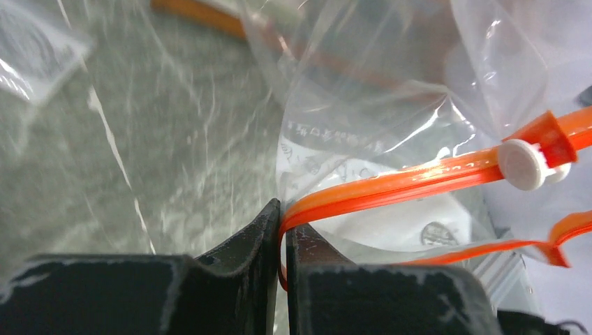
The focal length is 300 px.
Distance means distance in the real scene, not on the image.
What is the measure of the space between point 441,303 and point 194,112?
334 millimetres

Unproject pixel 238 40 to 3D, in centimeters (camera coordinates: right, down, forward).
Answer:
(-7.1, -16.3, 37.8)

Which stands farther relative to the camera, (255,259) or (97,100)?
(97,100)

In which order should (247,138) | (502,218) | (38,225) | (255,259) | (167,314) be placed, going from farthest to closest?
1. (502,218)
2. (247,138)
3. (38,225)
4. (255,259)
5. (167,314)

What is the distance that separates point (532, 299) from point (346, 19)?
700mm

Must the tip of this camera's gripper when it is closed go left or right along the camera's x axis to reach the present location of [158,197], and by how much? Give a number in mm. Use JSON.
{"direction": "left", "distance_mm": 129}

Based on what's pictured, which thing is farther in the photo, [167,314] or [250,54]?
[250,54]

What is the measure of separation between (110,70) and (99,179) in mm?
109

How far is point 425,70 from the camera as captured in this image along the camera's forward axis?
436 mm

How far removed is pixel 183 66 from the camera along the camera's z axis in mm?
334

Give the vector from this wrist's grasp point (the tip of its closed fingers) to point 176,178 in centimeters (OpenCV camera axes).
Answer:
(-11.6, -0.8, 15.9)

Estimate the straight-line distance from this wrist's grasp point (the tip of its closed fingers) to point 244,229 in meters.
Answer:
0.049

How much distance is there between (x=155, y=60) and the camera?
0.319 m

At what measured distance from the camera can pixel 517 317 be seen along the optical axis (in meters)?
0.398

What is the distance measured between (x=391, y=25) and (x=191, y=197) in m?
0.358

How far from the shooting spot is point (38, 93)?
0.850ft

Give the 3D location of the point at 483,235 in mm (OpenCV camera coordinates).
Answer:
(381, 134, 605)

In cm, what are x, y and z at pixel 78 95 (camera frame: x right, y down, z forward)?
(-20.1, -6.8, 27.6)

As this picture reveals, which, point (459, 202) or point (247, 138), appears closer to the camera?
point (247, 138)

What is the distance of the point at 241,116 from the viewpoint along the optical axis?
361 mm

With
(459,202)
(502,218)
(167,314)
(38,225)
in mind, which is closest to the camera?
(167,314)

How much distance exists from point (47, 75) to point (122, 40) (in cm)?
7.7

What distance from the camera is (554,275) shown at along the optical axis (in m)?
0.614

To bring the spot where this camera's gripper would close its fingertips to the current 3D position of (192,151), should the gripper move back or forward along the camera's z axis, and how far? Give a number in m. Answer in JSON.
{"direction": "forward", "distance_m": 0.172}

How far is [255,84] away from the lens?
0.379 meters

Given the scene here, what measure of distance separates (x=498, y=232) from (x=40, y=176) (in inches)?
30.97

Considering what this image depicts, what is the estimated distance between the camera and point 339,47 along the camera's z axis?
1.406ft
